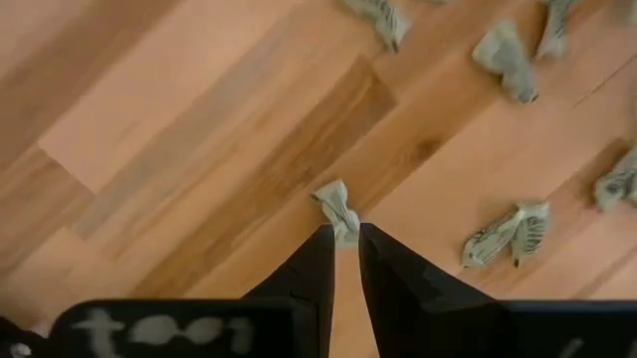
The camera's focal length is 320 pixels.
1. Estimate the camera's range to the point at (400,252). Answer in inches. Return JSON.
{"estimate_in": 3.2}
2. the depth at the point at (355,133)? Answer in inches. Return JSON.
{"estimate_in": 8.5}
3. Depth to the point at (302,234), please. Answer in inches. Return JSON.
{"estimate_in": 8.9}
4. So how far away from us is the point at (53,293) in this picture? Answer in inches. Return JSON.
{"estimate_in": 8.4}
